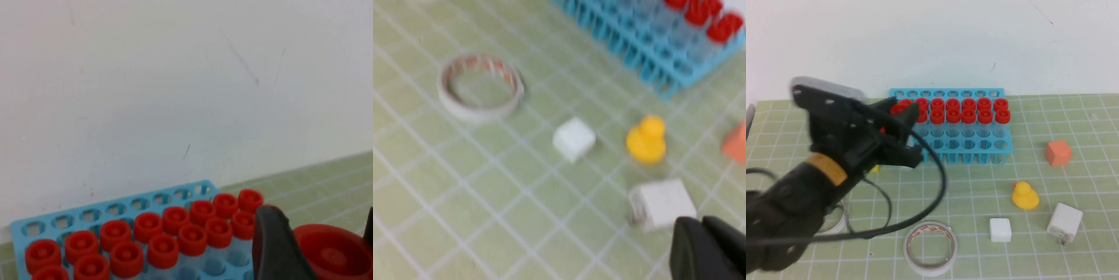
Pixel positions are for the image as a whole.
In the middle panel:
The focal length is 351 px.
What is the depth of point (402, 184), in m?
0.344
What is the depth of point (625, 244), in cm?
36.0
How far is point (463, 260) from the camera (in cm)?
31.7
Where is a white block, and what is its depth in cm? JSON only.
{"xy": [660, 202], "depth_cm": 36.3}
